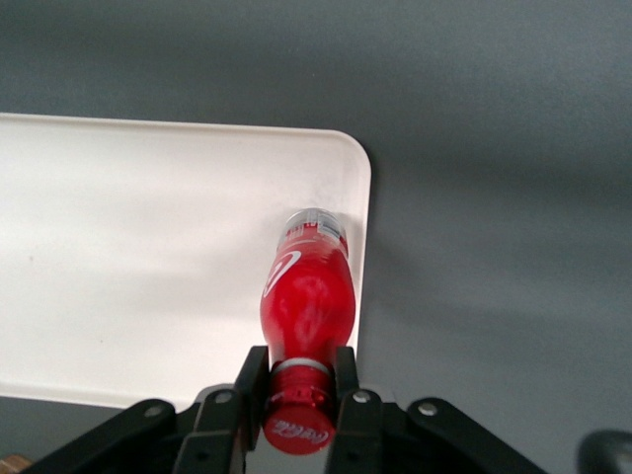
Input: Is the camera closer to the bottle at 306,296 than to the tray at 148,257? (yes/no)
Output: Yes
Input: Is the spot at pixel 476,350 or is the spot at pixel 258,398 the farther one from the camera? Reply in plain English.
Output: As for the spot at pixel 476,350 and the spot at pixel 258,398, the farther away is the spot at pixel 476,350.
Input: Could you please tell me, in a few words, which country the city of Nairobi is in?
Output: It is in Kenya.
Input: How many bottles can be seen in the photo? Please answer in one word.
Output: One
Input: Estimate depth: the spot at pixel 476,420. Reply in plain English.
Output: The spot at pixel 476,420 is at a depth of 0.351 m.
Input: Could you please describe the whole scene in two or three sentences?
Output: A black robotic gripper holds a red bottle by its capped end, with the bottle reaching over the corner of a white tray. The tray rests on a plain grey surface. A small brown object is just visible at the lower left edge, and a dark rounded shape is at the lower right.
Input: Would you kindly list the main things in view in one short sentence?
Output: There is a red bottle, a white tray, a black gripper and a grey surface.
